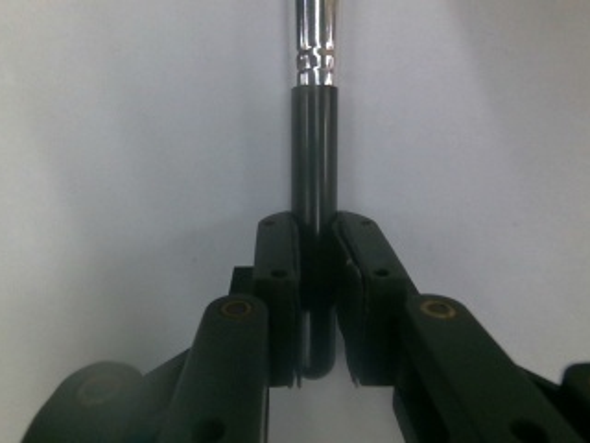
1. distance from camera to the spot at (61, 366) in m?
roughly 0.114 metres
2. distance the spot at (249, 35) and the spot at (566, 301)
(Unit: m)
roughly 0.113 metres
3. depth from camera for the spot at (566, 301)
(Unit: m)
roughly 0.112 metres
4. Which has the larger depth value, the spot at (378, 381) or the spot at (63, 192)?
the spot at (63, 192)
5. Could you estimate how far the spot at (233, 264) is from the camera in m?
roughly 0.111 metres
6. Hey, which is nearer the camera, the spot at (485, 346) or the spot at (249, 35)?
the spot at (485, 346)
